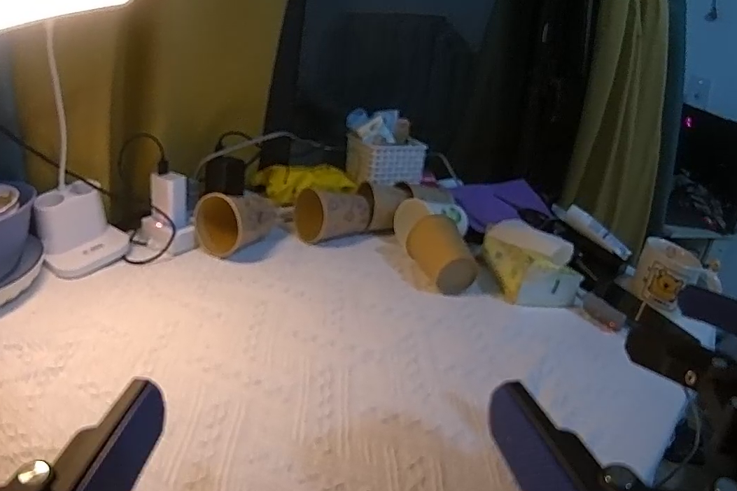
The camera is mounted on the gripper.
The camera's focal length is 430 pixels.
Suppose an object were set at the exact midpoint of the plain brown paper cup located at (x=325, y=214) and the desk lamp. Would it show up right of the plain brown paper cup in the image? no
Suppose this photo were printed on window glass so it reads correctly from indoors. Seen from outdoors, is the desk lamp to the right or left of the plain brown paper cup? right
